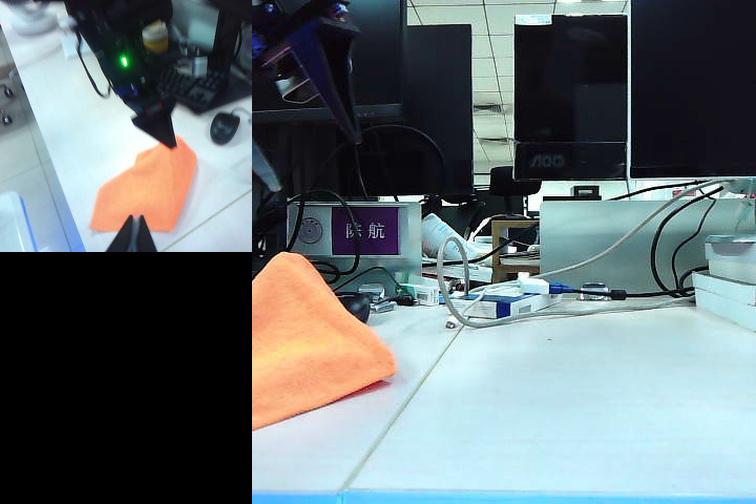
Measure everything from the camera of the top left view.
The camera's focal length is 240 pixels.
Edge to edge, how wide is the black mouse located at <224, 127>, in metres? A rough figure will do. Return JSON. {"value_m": 0.06}
